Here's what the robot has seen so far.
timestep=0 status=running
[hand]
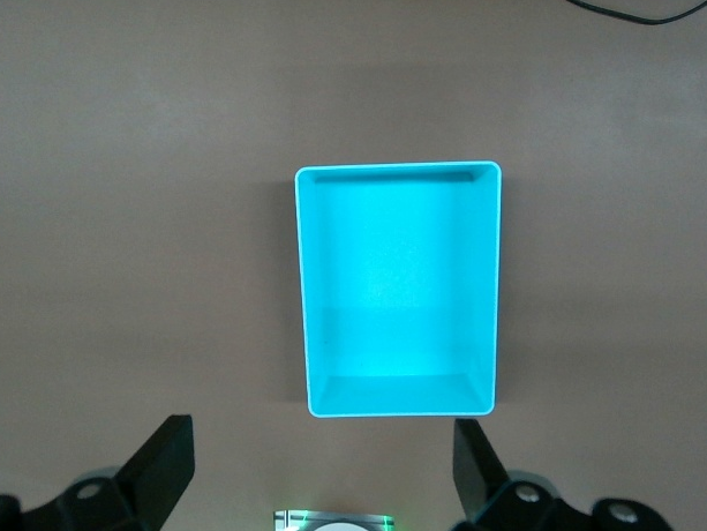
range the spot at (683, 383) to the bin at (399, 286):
44.6 centimeters
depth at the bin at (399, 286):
64.0 centimeters
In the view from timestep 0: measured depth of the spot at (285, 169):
61.7 centimeters
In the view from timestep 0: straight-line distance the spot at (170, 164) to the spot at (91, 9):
22.0 centimeters
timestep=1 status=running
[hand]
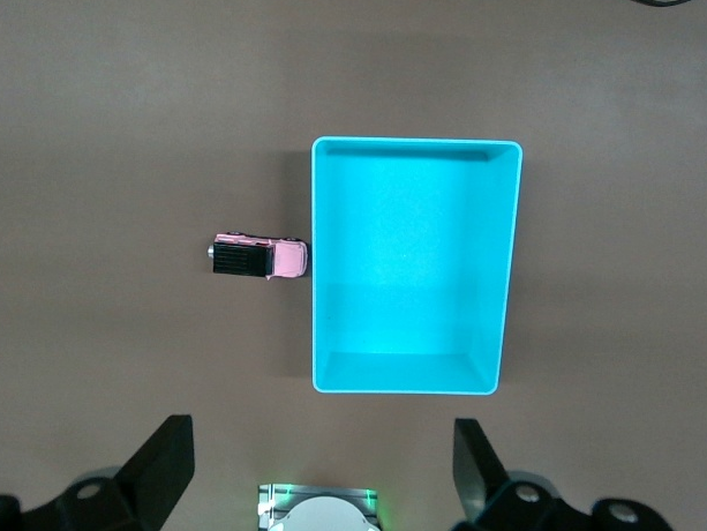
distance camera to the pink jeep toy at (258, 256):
58.9 centimeters
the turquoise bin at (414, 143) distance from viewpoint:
52.0 centimeters
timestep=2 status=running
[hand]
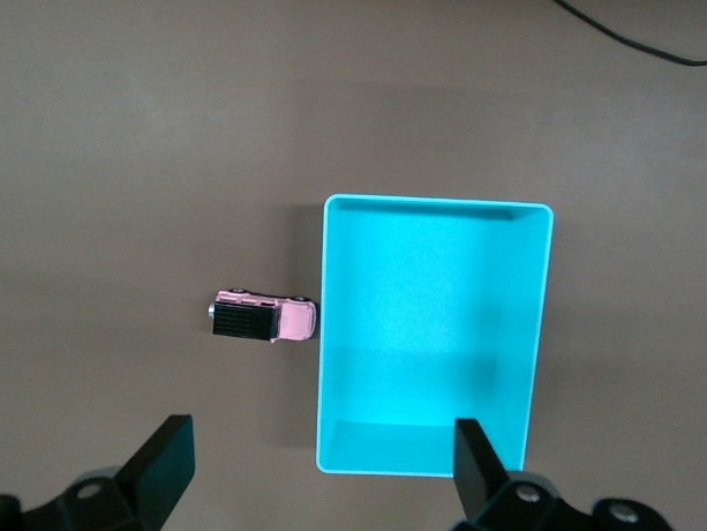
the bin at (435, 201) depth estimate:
43.8 centimeters
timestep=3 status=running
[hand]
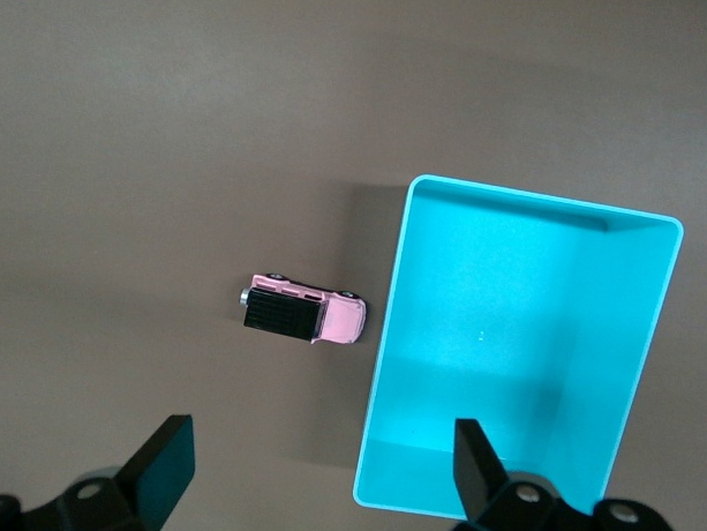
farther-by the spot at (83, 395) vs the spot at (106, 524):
41.4 centimeters
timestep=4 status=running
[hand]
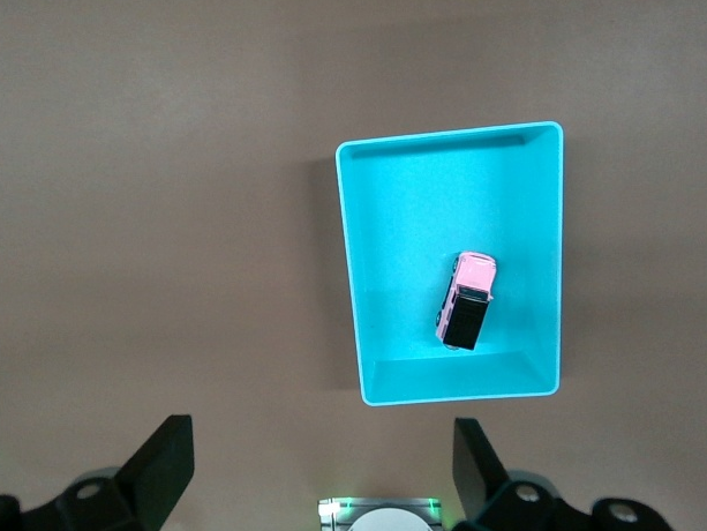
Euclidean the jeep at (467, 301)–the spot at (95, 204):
51.5 centimeters
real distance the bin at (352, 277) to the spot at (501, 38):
33.7 centimeters
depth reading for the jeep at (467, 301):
55.8 centimeters
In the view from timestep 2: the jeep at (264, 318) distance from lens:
53.3 centimeters
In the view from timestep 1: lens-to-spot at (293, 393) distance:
68.0 centimeters
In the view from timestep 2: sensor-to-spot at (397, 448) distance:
54.9 centimeters
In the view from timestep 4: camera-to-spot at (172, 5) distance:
54.2 centimeters
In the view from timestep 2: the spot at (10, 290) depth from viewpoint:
57.1 centimeters
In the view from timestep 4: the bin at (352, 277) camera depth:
50.8 centimeters
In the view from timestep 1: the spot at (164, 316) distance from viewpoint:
65.2 centimeters
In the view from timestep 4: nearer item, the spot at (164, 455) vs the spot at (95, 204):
the spot at (164, 455)
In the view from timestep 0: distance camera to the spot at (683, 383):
65.0 centimeters
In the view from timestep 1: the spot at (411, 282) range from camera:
64.0 centimeters
